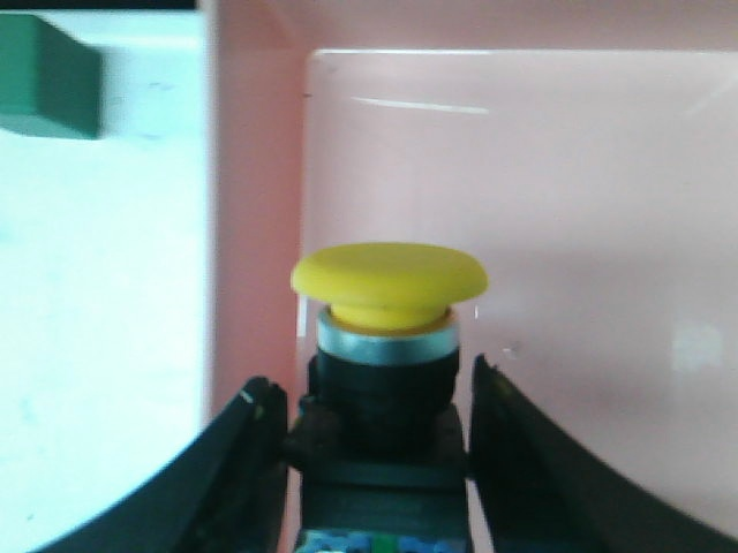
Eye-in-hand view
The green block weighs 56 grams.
Input: how far behind the button @ x=389, y=347, depth-wise, is the spot at pixel x=235, y=210 (millimeters)?
Output: 108 millimeters
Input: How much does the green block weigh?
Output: The green block weighs 56 grams.
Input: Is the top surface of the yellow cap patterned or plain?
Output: The top of the yellow cap is plain, with no visible pattern.
Input: The spot at pixel x=133, y=394 farther than the spot at pixel x=376, y=386 by (millimeters)?
Output: 208 millimeters
Input: Based on this photo, what's the distance between the spot at pixel x=133, y=394 and the button @ x=389, y=347 (millimeters)?
Output: 253 millimeters
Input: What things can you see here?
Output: I can see a yellow-capped object with a silvery ring, dark gripper fingers, a pale pink bin or tray, and a green block.
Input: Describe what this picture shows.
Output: A dark gripper is over a pale pink container, with a round yellow-topped piece between its fingers and a green block on a pale surface off to the left.
